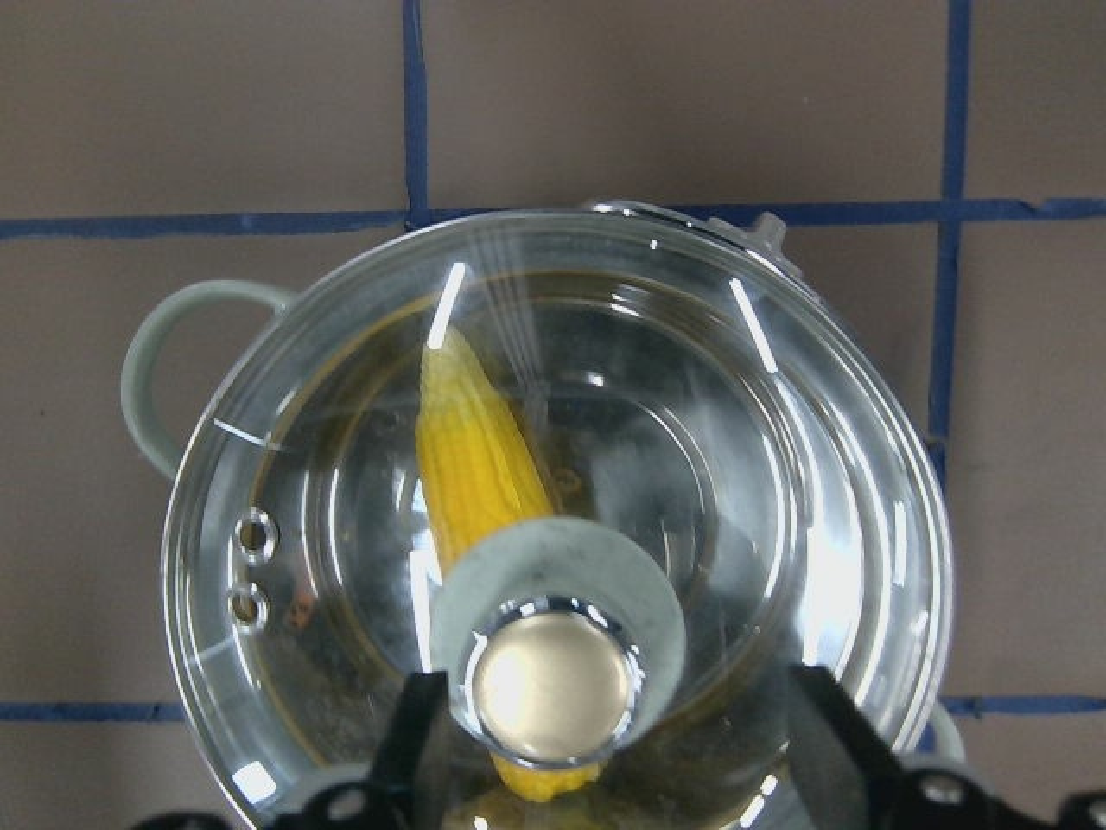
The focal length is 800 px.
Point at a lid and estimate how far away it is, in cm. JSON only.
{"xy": [597, 419], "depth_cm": 32.0}
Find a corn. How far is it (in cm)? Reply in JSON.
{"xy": [481, 479], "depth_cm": 29.2}
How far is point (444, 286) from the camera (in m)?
0.254
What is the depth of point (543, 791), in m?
0.292
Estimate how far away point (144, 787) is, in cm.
40.2
